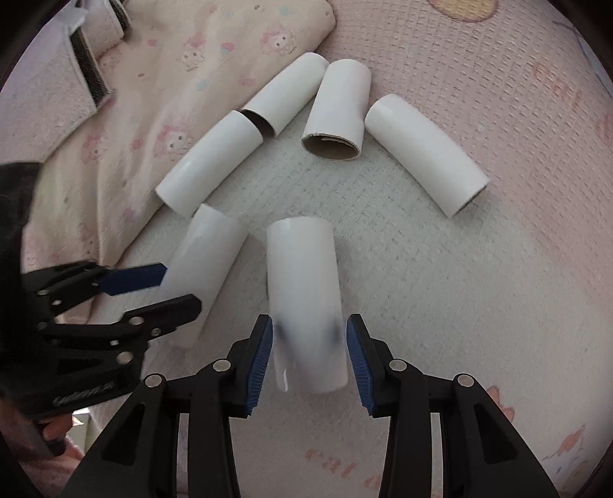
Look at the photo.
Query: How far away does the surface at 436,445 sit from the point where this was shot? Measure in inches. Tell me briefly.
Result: Close to 4.8 in.
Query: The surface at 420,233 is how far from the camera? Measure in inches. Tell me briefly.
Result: Approximately 6.2 in.
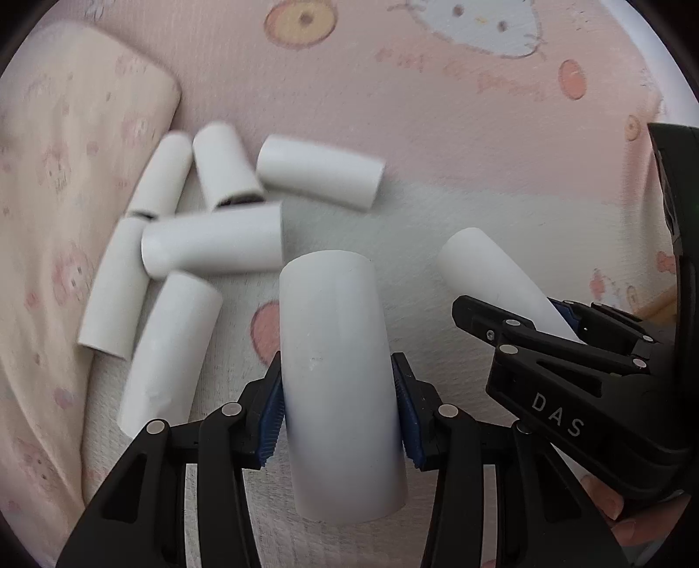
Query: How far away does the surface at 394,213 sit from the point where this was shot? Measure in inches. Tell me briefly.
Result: Close to 10.2 in.
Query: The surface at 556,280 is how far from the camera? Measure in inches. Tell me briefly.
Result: Approximately 10.0 in.
